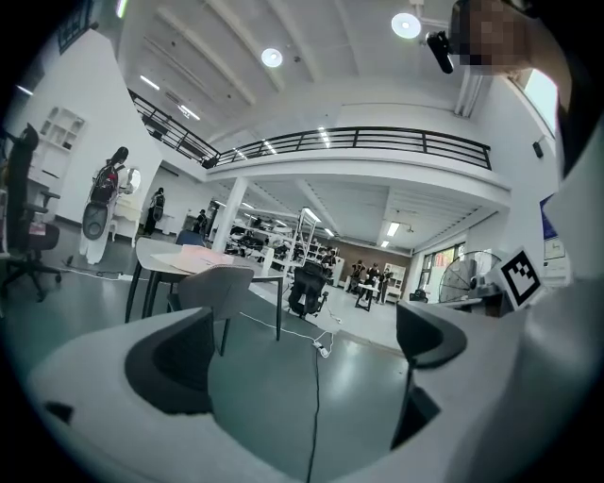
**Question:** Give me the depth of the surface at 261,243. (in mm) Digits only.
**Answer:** 2967

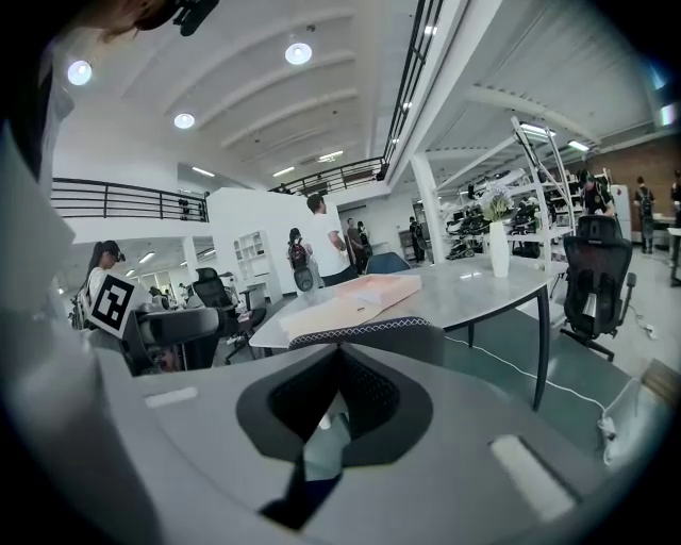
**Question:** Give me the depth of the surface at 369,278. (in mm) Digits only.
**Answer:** 854

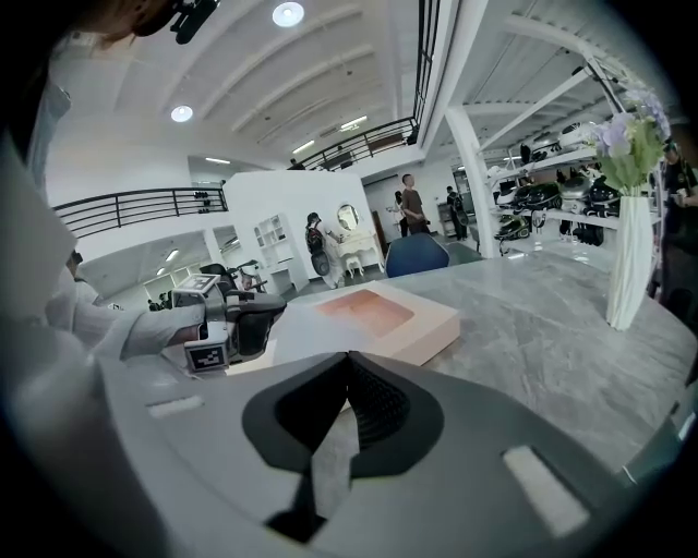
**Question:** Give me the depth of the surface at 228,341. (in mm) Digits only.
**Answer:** 184

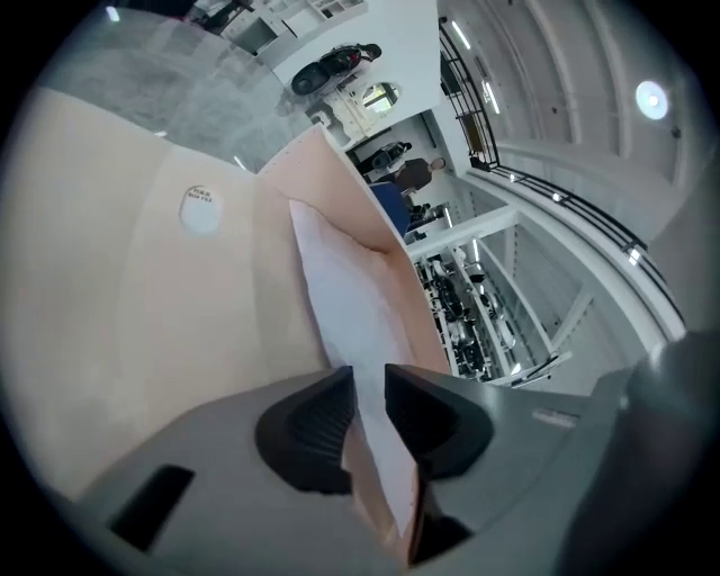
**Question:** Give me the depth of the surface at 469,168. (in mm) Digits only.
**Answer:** 3435

